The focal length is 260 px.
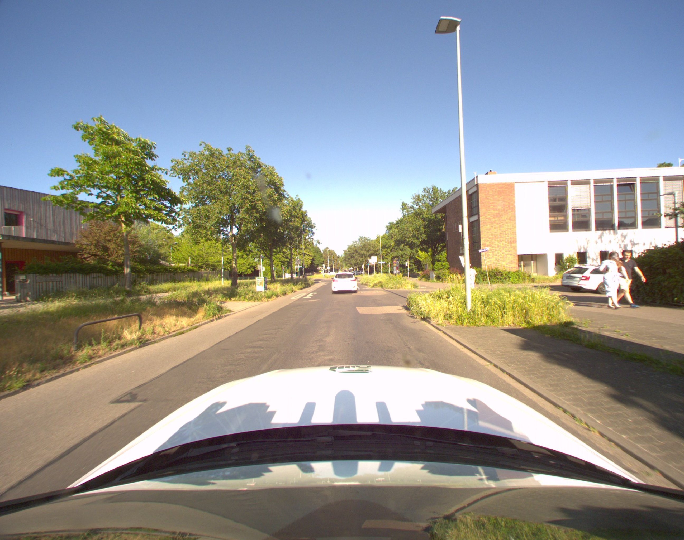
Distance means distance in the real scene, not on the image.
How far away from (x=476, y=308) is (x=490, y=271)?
16242 mm

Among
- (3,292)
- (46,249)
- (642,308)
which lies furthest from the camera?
(46,249)

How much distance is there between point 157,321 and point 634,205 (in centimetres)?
3865

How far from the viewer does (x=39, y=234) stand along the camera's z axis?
1944 cm

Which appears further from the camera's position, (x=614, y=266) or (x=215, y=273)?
(x=215, y=273)

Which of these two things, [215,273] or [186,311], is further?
[215,273]

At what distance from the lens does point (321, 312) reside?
9291mm

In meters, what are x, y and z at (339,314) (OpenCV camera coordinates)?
(-0.26, 1.54, 8.68)

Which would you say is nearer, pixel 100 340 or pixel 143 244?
pixel 100 340

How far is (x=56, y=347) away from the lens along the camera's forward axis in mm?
4853

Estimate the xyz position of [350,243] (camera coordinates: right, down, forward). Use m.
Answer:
(0.96, -7.40, 77.03)

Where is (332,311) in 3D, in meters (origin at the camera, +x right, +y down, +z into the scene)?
(-0.52, 1.57, 9.52)

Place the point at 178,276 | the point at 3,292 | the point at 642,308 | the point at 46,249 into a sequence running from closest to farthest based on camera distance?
the point at 642,308 → the point at 3,292 → the point at 46,249 → the point at 178,276

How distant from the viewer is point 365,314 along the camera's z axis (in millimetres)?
8560

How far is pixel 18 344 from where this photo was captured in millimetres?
4718

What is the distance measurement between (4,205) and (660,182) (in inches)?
2148

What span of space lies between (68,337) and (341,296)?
11770mm

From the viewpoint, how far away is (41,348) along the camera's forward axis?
15.6ft

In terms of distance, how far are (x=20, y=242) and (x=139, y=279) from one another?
21.1 ft

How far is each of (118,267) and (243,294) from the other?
11.9 meters

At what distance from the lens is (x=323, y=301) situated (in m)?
12.7

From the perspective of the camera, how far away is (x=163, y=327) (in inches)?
278

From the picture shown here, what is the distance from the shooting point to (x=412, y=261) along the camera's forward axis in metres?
72.7
